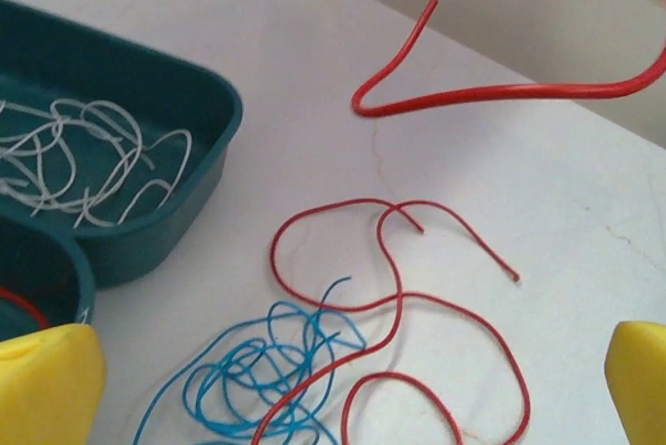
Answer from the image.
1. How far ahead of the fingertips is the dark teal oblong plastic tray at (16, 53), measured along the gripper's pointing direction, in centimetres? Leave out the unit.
30.3
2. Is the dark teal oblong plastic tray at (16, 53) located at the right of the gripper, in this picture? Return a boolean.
False
